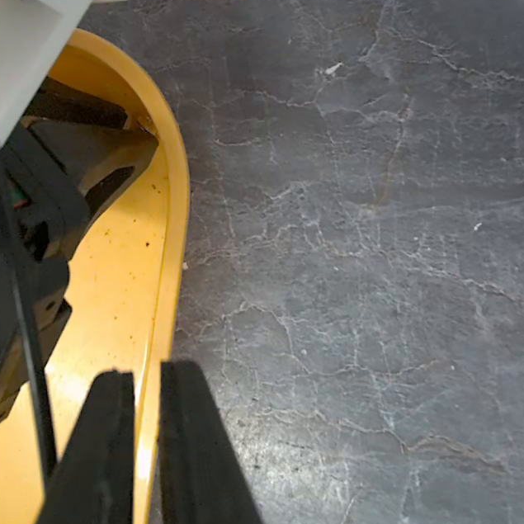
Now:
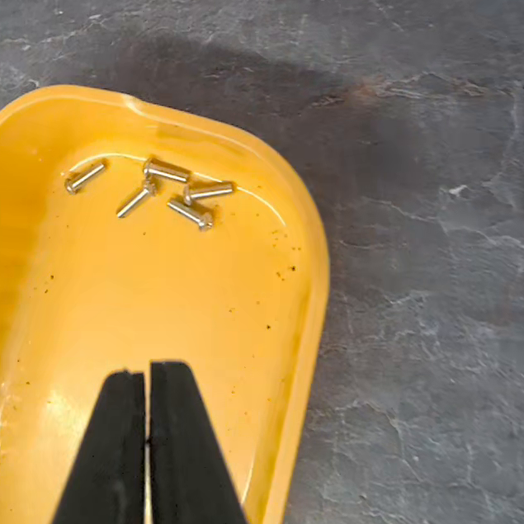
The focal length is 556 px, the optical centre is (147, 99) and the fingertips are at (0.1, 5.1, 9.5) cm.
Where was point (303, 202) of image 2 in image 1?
[159, 105]
